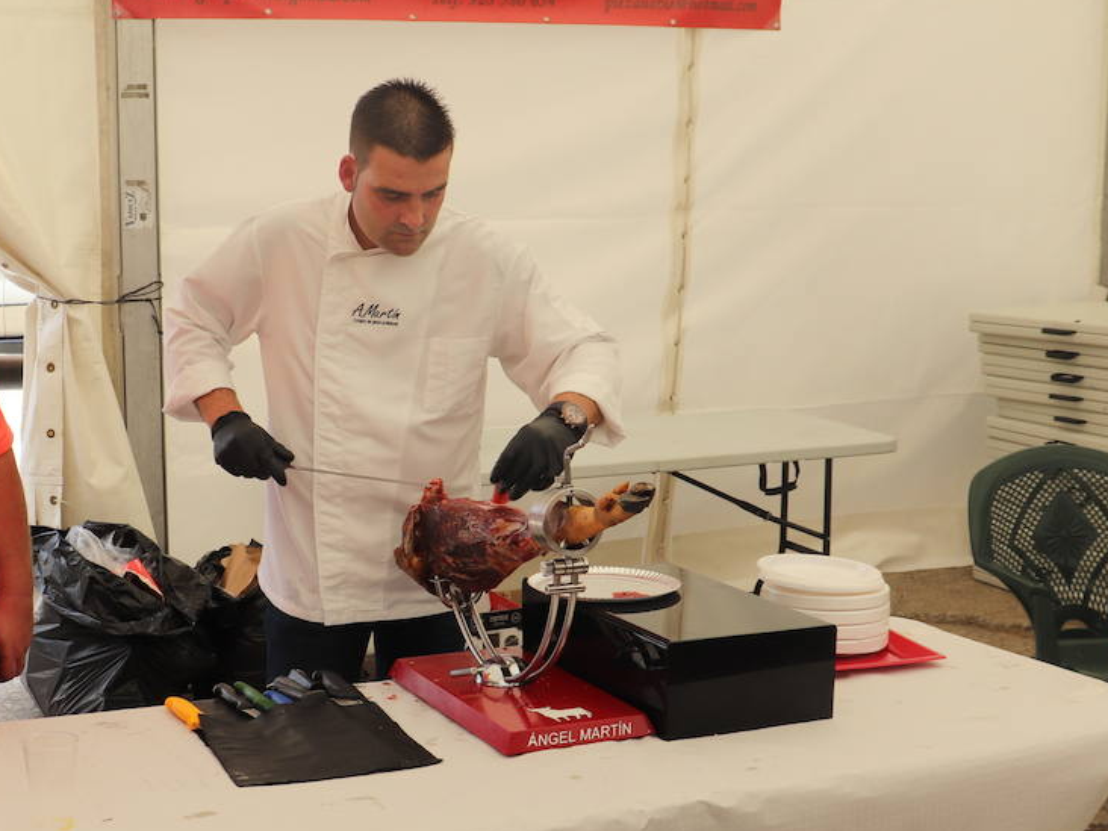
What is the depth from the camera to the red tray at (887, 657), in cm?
243.9
